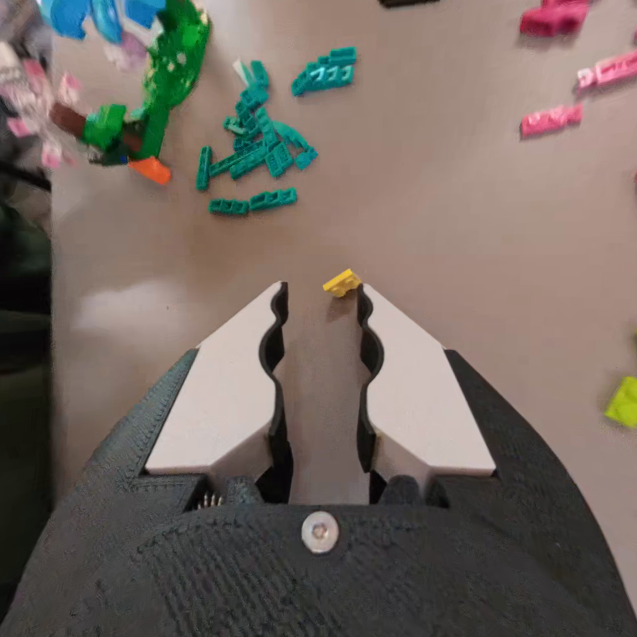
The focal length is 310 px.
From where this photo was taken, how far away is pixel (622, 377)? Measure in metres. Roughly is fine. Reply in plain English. The camera sees pixel (622, 377) at a depth of 0.11 metres.
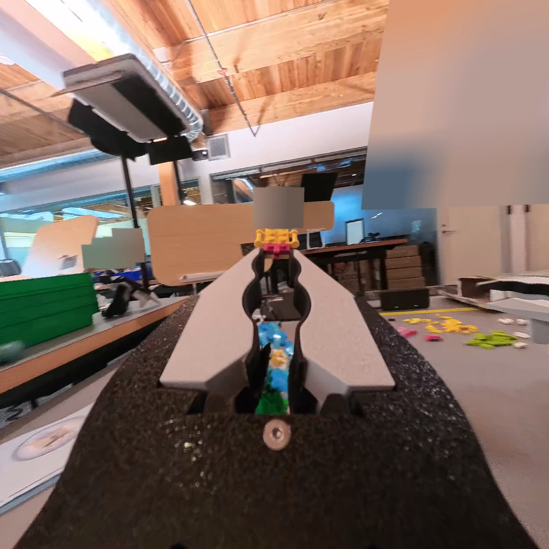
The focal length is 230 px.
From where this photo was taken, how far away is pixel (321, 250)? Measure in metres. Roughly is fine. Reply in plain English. The camera sees pixel (321, 250) at a depth of 1.85 metres.
